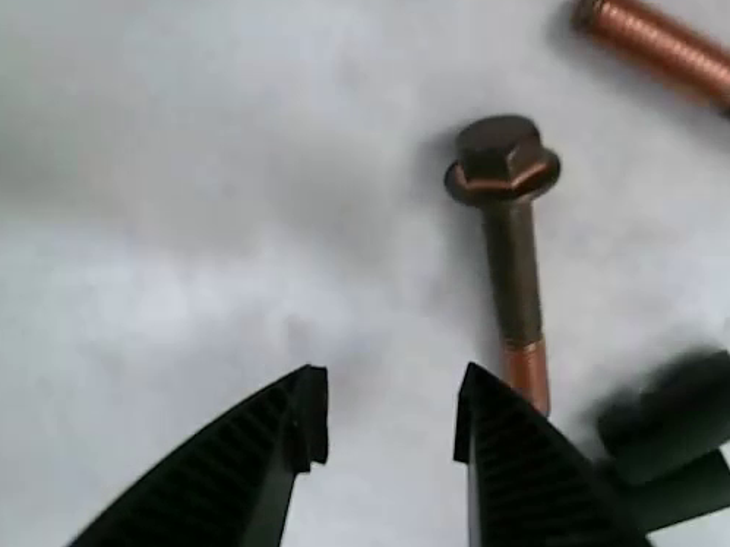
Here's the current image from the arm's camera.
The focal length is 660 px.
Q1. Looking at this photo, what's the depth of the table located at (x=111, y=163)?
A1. That's 13.6 cm.

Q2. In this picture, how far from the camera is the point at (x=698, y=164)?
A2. Somewhere near 13.4 cm.

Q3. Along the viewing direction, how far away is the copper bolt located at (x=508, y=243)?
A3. I'd say 12.9 cm.

